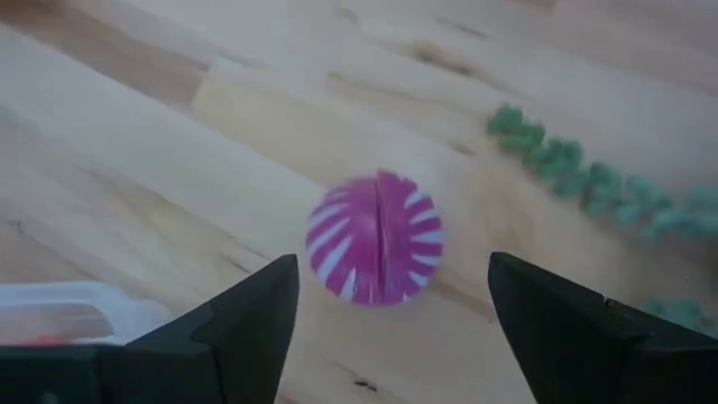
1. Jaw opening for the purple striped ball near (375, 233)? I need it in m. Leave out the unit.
0.052
